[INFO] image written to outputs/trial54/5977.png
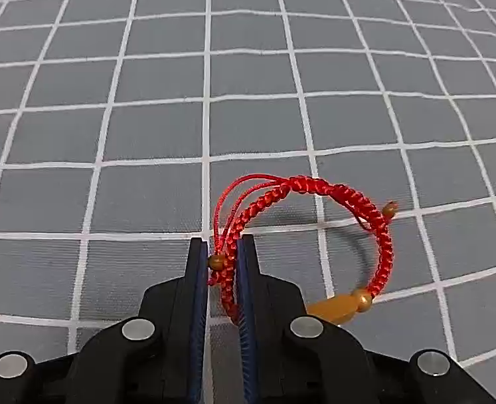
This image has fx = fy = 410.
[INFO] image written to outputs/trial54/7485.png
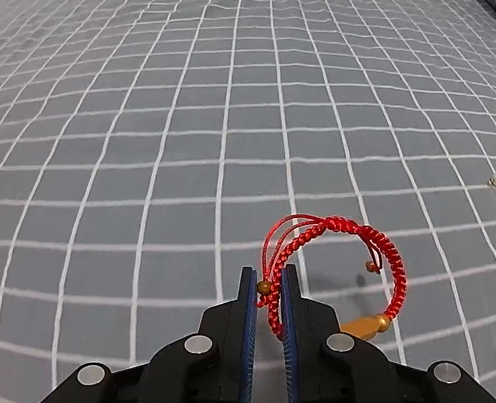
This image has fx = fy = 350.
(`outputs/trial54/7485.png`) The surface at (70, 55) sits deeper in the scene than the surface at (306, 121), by 8.9 cm.
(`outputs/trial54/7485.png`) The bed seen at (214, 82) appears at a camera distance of 33.1 cm.
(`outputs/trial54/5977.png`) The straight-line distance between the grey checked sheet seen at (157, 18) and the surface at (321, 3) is 11.5 cm.
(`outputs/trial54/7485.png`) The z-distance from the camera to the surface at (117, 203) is 23.1 cm.
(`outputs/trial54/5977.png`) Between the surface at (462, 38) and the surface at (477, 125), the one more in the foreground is the surface at (477, 125).
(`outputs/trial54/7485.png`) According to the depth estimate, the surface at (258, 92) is 32.0 cm from the camera.
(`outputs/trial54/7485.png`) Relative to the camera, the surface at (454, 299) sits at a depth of 18.8 cm.
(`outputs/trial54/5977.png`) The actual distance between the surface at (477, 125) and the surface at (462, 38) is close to 9.4 cm.
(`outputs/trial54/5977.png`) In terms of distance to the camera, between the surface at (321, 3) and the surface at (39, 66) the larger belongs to the surface at (321, 3).
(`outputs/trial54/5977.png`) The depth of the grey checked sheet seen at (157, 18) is 23.4 cm.
